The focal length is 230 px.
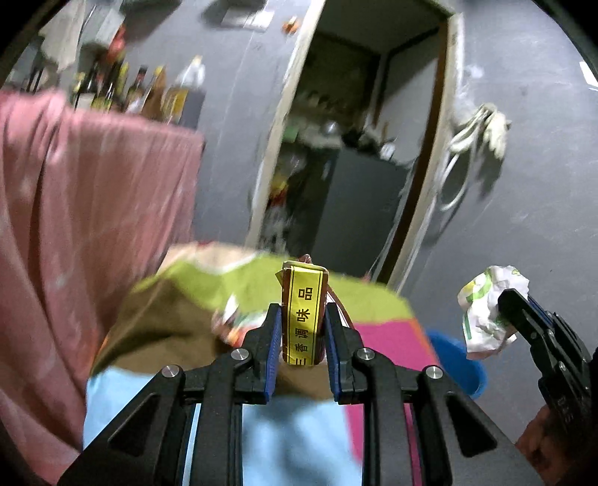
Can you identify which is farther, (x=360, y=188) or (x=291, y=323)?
(x=360, y=188)

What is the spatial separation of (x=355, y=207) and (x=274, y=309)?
1.221 meters

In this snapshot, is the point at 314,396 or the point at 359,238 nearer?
the point at 314,396

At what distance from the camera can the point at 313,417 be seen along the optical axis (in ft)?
0.587

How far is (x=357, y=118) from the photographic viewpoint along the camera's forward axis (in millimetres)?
1852

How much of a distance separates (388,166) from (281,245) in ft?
3.077

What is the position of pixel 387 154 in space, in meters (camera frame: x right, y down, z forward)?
(0.614, -0.685, 1.431)

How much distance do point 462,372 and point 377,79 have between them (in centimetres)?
229.0

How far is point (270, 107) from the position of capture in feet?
2.153

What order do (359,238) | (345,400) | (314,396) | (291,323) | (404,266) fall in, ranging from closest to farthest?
(345,400) < (291,323) < (314,396) < (404,266) < (359,238)

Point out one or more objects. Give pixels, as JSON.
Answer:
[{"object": "yellow printed band", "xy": [304, 299]}]

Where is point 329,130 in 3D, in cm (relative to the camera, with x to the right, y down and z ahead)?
(26.6, -110.4, 186.6)

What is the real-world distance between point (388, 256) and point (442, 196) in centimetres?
42.1

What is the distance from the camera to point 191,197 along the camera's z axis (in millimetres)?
589

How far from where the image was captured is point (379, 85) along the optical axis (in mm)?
1620

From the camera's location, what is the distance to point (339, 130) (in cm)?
188.4

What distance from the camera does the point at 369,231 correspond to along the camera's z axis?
1340 millimetres

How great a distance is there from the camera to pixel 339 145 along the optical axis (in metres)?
1.430
